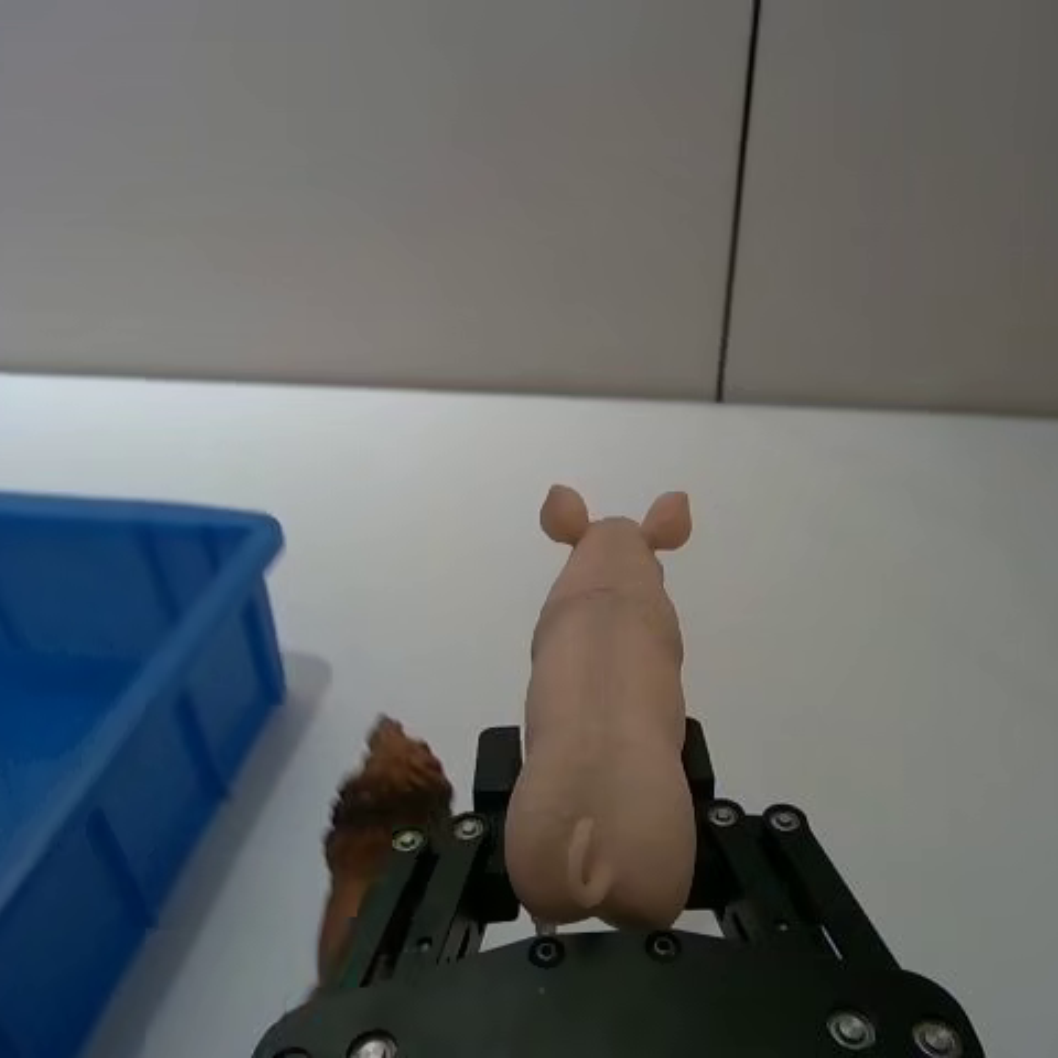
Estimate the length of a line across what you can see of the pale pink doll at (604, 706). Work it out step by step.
Actual span ~ 2.8 cm
Edge pixels: (527, 703), (685, 710)
Apparent span = sqrt((685 - 527)**2 + (710 - 703)**2) = 158 px
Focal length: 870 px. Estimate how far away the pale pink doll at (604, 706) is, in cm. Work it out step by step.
Depth = focal length * actual span / apparent span = 870 * 2.8 / 158 = 15.4 cm
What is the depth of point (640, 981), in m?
0.105
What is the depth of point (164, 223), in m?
0.543
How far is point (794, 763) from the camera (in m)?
0.313
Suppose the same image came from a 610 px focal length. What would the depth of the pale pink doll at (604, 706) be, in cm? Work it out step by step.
Depth = focal length * actual span / apparent span = 610 * 2.8 / 158 = 10.8 cm
